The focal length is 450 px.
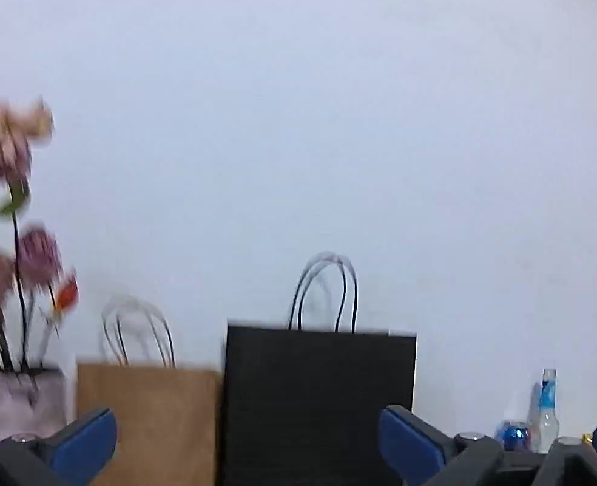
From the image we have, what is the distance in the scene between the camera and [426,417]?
0.70m

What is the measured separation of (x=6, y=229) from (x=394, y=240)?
61.4 cm

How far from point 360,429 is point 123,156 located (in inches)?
20.66

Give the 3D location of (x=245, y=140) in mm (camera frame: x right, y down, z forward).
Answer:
(-80, -161, 695)

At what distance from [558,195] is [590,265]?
0.16m

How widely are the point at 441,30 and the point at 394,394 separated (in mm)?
700

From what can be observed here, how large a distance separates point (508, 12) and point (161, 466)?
1.14m

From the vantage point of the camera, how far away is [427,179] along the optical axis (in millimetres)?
753

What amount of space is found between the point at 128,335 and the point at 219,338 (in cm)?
13.4

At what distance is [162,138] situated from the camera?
66.9cm

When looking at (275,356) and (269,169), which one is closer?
(275,356)

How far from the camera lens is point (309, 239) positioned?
0.69 metres

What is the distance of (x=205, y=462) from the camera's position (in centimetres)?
54.0

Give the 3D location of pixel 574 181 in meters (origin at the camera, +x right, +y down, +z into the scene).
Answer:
(0.594, -0.149, 0.838)

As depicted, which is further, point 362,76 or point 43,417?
point 362,76

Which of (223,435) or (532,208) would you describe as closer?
(223,435)

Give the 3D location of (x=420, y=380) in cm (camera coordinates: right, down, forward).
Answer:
(20.3, 21.9, 70.1)

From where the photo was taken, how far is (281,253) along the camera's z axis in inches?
26.81

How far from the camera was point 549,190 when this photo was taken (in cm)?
81.5

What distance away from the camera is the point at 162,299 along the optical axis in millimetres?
634

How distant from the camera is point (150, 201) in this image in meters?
0.65
